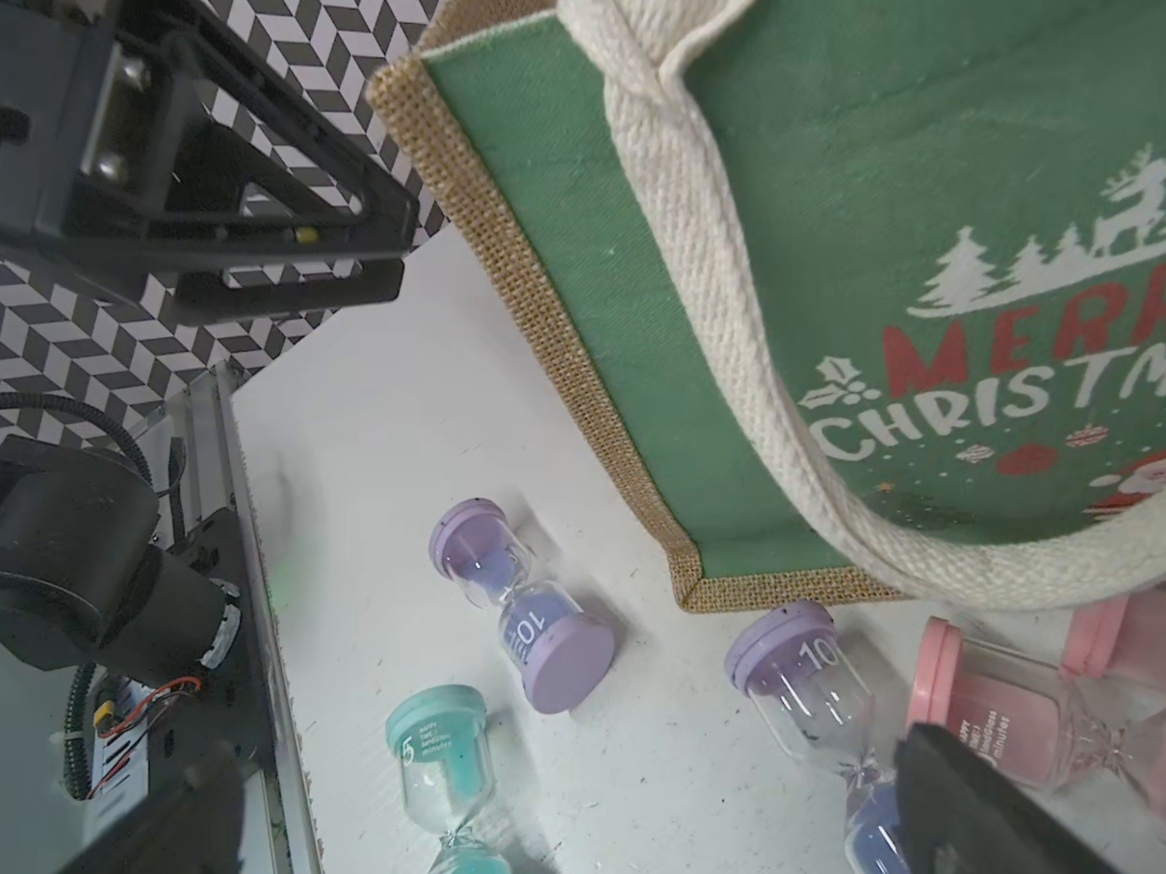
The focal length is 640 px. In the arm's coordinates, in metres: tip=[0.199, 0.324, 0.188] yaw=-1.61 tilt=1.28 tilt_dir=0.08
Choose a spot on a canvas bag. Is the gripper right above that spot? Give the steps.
Canvas bag: at (920, 205)
Where the gripper would land: below the image
Offset right in the image ≈ 0.084 m
Offset up in the image ≈ 0.082 m
Image right, in the arm's axes = (cos(yaw), sin(yaw)) = (cos(-1.61), sin(-1.61)) = (-0.039, -0.999)
Image up, in the arm's axes = (-sin(yaw), cos(yaw)) = (0.999, -0.039)
Move = offset right * image right + offset up * image up = 0.084 * (-0.039, -0.999) + 0.082 * (0.999, -0.039) = (0.079, -0.087) m
New position = tip + move = (0.199, 0.324) + (0.079, -0.087) = (0.278, 0.237) m
Length of the move = sqrt(0.079^2 + (-0.087)^2) = 0.118 m
Lined up (within 0.02 m)? 0.118 >= 0.02, so no
